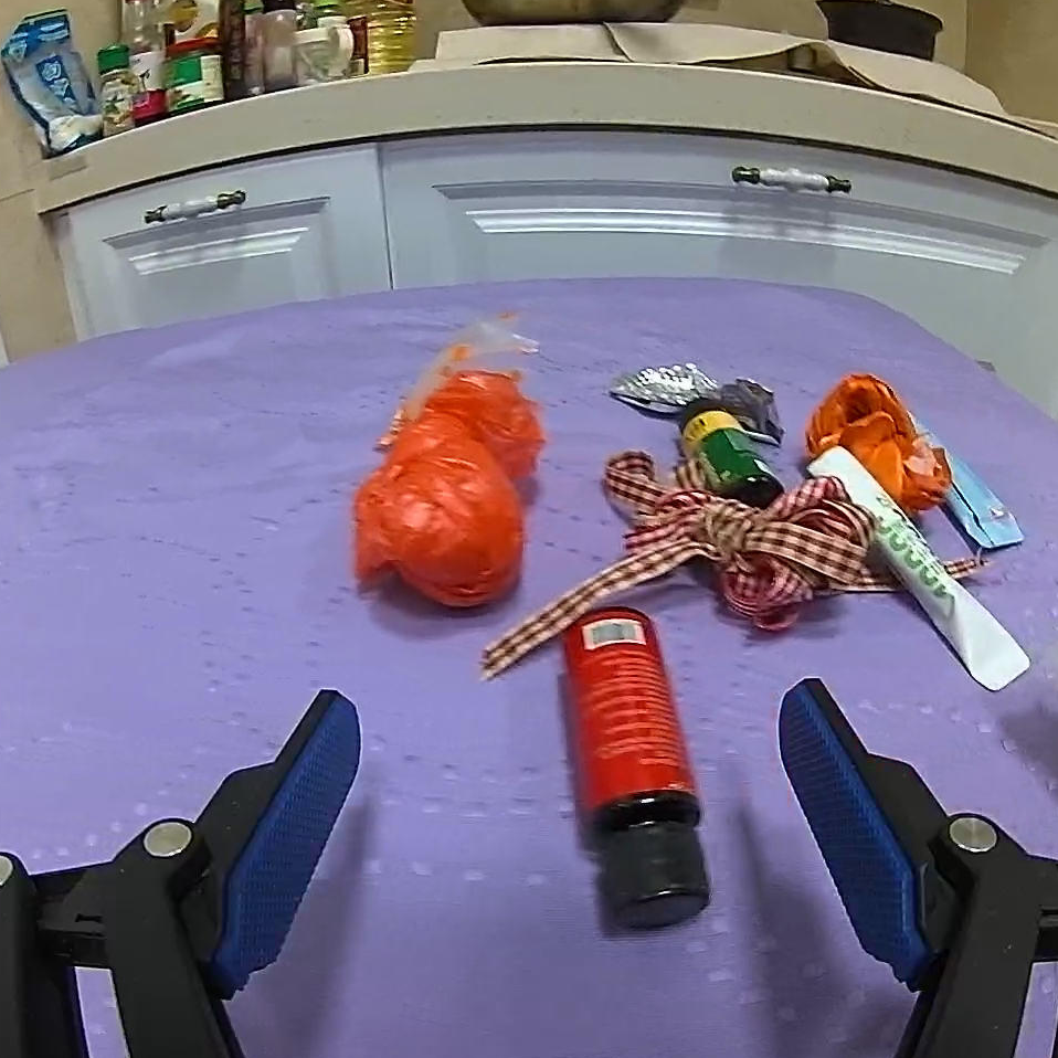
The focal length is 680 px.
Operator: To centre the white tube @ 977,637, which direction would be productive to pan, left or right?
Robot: Right
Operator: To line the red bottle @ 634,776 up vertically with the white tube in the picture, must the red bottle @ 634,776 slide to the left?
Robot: No
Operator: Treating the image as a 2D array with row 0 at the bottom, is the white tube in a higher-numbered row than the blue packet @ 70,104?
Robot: No
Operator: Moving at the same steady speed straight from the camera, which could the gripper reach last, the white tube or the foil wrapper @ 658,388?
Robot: The foil wrapper
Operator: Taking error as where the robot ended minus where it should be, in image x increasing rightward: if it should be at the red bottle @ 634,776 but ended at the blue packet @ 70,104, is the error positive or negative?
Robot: Negative
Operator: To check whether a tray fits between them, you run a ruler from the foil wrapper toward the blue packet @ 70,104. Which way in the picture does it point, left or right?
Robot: Left
